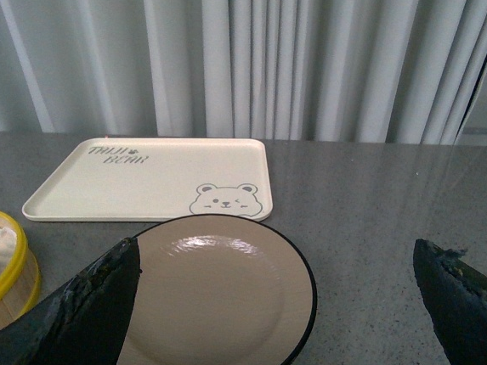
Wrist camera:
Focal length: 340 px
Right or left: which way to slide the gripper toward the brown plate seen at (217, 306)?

left

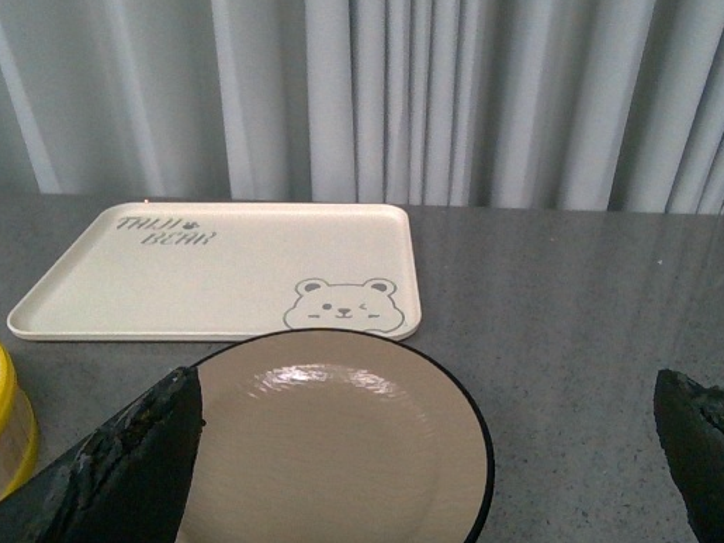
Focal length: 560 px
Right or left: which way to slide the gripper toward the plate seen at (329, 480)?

left

